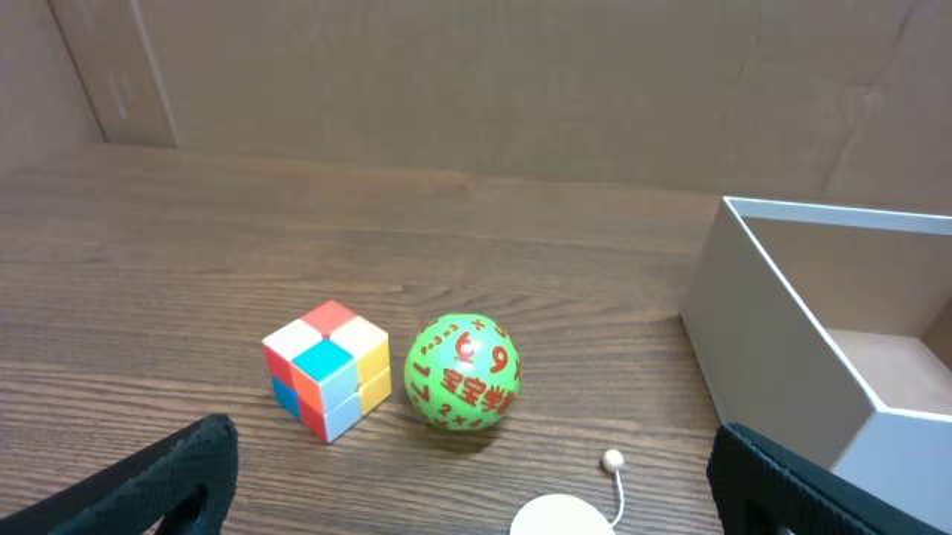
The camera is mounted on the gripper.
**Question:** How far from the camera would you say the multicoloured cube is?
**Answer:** Around 26.1 cm

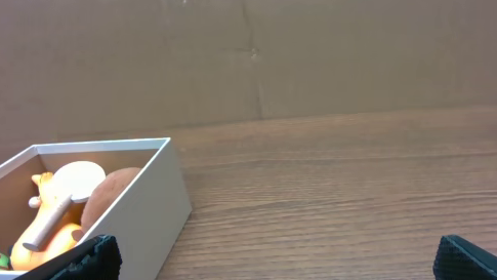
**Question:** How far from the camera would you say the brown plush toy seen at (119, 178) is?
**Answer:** Around 33.2 cm

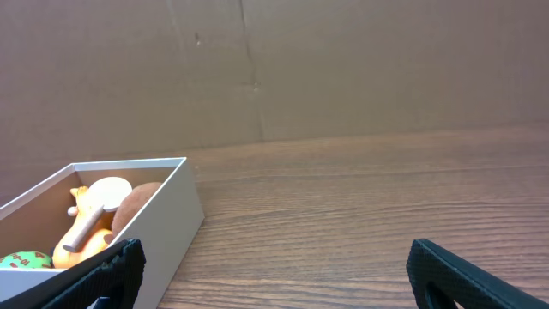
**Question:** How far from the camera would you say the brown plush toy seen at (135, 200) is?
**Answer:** Around 31.7 cm

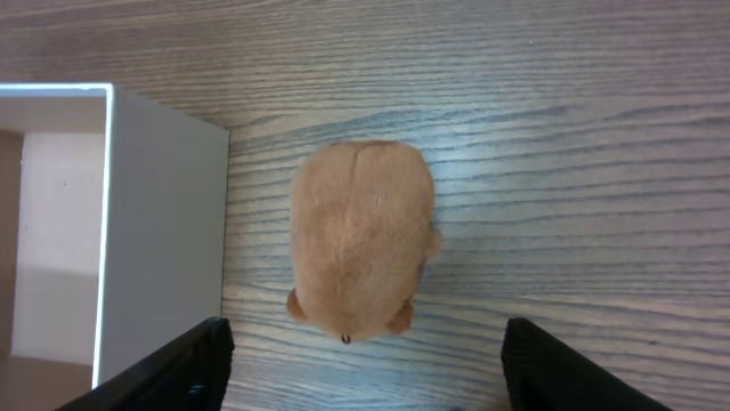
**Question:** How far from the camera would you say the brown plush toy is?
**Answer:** Around 16.3 cm

